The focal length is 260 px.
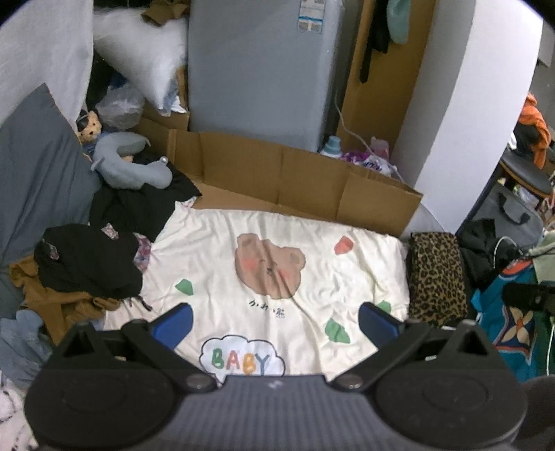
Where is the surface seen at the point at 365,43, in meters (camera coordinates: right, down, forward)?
(0.303, -0.698, 0.649)

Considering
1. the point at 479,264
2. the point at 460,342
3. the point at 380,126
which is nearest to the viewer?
the point at 460,342

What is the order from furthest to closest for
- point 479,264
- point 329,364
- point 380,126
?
point 380,126
point 479,264
point 329,364

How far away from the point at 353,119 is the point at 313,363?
2.808 feet

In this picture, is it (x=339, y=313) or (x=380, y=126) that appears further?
(x=380, y=126)

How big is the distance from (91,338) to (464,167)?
0.841 meters

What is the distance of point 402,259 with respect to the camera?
737 mm

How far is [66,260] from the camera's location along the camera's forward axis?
0.474 metres

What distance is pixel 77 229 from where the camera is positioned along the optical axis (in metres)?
0.554

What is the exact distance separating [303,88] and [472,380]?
769mm

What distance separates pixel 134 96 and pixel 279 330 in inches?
31.86

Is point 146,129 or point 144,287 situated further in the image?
point 146,129

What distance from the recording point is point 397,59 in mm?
656

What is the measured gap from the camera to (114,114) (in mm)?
624

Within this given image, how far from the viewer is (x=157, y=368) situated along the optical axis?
2.55 inches

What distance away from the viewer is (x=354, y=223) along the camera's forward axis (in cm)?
83.4

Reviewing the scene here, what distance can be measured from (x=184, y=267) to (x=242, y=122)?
0.484 metres

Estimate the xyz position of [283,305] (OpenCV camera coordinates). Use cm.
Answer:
(1.6, 14.0, 61.9)

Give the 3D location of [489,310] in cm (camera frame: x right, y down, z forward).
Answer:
(61.8, 18.4, 54.9)

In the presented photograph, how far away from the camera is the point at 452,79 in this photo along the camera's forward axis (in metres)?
0.446

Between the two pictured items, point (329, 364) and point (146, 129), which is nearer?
point (329, 364)

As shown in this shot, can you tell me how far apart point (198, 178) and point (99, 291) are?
56.3 cm

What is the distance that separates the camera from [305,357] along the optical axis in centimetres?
53.2
